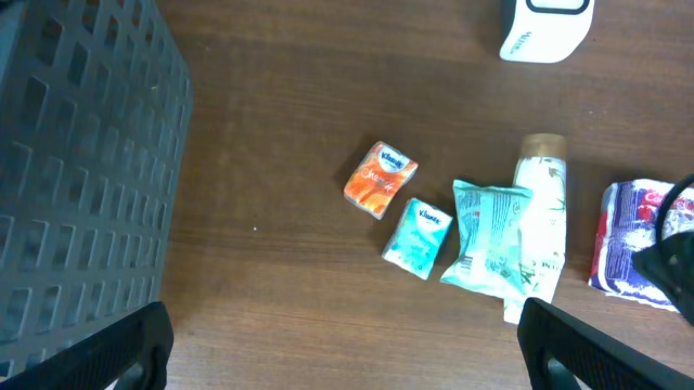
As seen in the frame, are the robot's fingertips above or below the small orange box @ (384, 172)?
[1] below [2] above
1
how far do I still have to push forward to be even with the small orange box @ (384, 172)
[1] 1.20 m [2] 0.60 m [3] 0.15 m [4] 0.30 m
4
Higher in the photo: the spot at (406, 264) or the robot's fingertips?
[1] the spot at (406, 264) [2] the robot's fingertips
1
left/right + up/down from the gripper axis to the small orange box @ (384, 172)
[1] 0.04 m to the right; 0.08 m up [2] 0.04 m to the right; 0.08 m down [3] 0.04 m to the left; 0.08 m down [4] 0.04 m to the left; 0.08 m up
2
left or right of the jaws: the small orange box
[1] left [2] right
2
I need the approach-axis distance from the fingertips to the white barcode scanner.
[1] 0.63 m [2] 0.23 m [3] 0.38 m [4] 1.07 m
3
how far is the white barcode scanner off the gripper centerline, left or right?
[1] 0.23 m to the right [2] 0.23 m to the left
1
